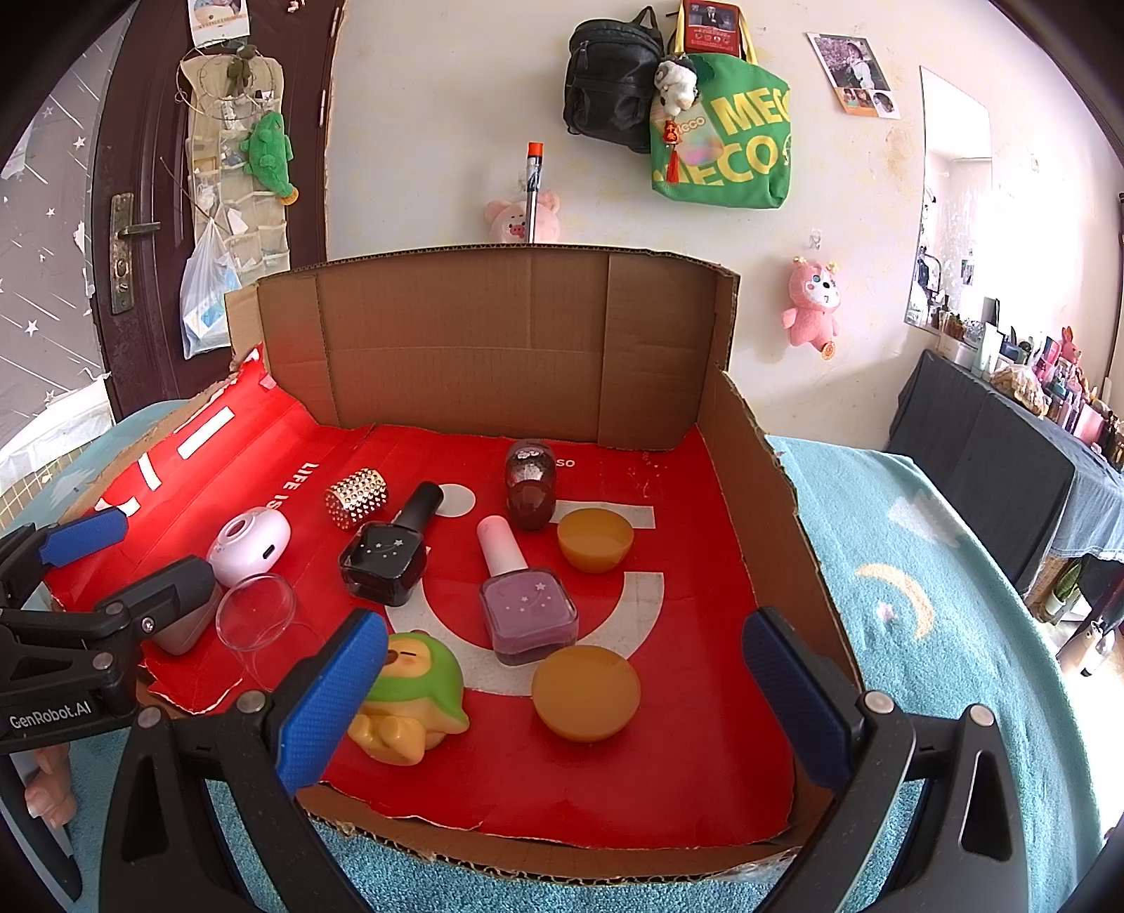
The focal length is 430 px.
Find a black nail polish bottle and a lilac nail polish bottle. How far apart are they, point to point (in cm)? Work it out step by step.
Black nail polish bottle: at (384, 559), depth ≈ 17.6 cm
Lilac nail polish bottle: at (528, 609), depth ≈ 16.1 cm
Gap in the image plane ≈ 6.7 cm
Depth gap = 17.6 - 16.1 = 1.5 cm
Distance = √(gap in the image plane² + depth gap²) = √(6.7² + 1.5²) = 6.9 cm
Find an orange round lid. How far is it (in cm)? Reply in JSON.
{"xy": [583, 689], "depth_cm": 13.5}
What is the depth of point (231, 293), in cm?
23.3
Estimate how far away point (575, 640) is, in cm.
16.3
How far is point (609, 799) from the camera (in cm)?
11.3
